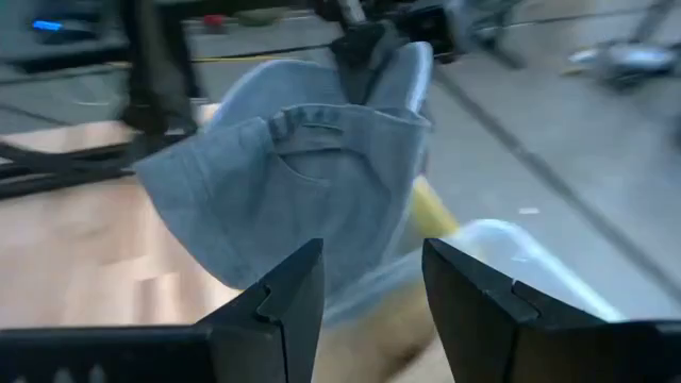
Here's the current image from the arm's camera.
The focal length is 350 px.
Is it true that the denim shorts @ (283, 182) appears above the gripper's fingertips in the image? yes
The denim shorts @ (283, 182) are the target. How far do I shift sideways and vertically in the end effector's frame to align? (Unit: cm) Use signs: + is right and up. [-5.8, -2.8]
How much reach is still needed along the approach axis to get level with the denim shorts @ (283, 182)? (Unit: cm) 15.0
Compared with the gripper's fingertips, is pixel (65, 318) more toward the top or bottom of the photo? bottom
